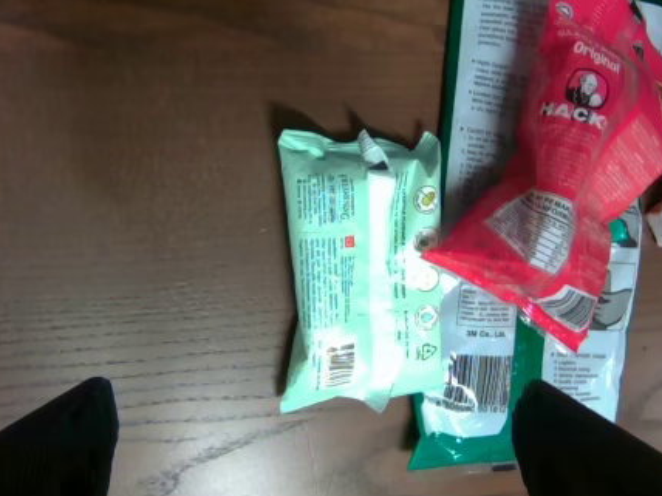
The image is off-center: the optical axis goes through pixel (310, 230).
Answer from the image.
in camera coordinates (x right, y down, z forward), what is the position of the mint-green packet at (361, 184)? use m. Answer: (0.022, -0.020, 0.221)
